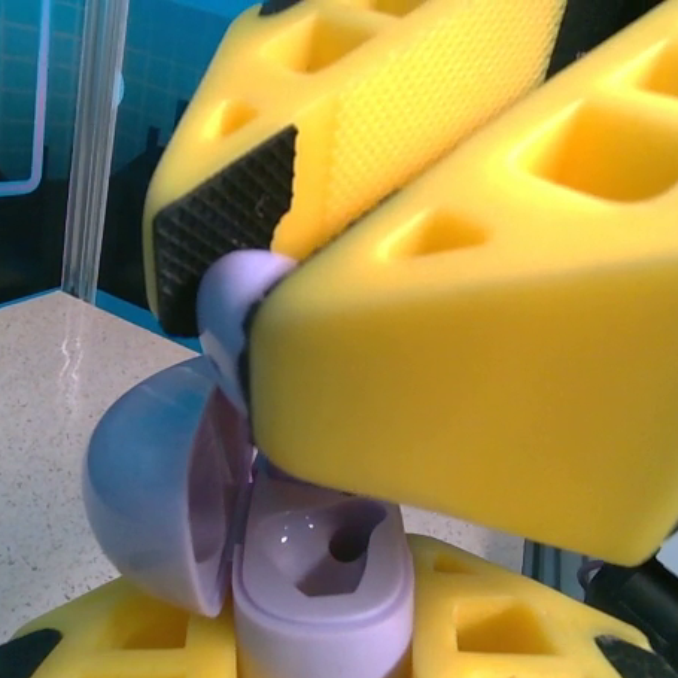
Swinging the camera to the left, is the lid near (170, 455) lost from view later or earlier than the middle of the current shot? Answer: later
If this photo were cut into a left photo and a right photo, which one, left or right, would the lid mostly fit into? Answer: left
